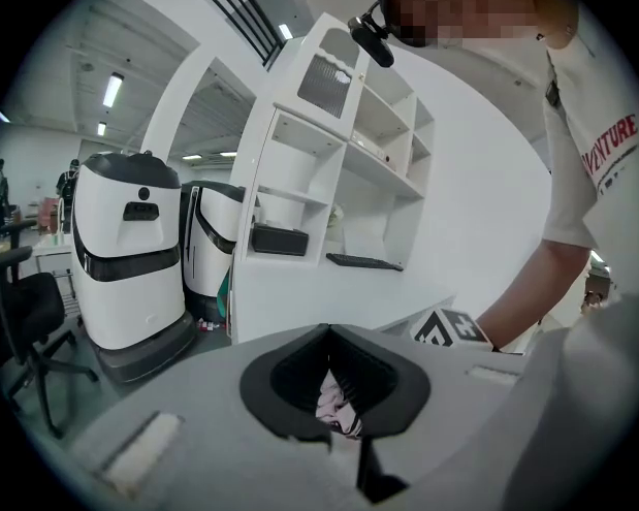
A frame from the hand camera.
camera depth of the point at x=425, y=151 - 761 millimetres
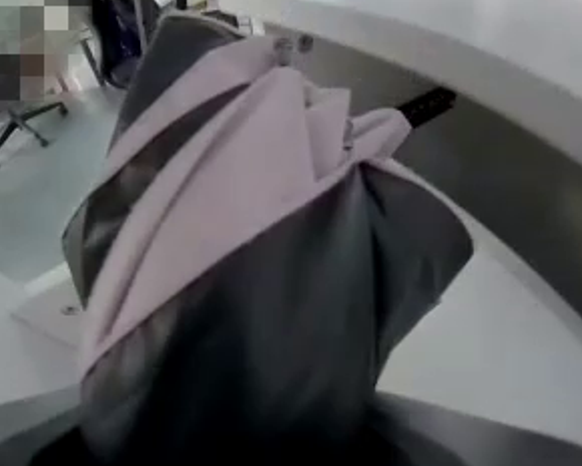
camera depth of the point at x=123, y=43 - 900 millimetres
